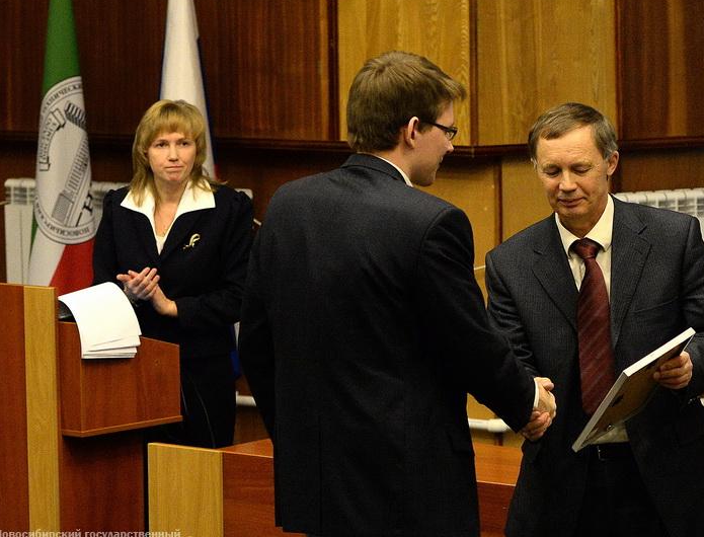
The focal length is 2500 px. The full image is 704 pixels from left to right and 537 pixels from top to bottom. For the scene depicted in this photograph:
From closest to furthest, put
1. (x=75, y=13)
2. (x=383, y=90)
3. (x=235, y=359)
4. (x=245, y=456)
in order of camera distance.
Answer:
1. (x=383, y=90)
2. (x=245, y=456)
3. (x=235, y=359)
4. (x=75, y=13)

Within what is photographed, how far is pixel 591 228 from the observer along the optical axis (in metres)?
5.14

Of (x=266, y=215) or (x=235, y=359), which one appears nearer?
(x=266, y=215)

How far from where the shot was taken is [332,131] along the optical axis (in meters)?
9.82

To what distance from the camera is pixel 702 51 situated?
9.89 metres

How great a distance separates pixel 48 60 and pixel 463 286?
5.91 metres

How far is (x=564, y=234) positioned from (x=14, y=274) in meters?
6.38

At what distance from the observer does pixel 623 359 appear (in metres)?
4.91

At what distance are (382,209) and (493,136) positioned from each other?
184 inches

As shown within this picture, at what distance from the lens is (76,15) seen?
11.1m

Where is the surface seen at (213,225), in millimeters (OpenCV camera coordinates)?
(-448, -139, 8072)

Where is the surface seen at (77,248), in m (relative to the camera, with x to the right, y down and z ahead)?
(-1.09, -0.08, 9.95)

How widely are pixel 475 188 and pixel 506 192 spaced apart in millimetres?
119

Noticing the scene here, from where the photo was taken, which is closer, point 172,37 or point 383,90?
point 383,90

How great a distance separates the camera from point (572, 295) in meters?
5.05

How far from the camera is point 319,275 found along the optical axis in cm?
456

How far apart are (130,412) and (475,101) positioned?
2147 mm

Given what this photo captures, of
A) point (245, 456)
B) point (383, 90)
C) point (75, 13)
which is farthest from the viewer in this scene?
point (75, 13)

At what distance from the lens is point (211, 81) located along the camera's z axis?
10.4 meters

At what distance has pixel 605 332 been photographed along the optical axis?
16.3ft

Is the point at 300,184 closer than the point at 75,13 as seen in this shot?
Yes

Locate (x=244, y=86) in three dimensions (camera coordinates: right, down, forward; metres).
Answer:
(-0.44, -0.74, 10.23)

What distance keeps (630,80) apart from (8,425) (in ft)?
10.5
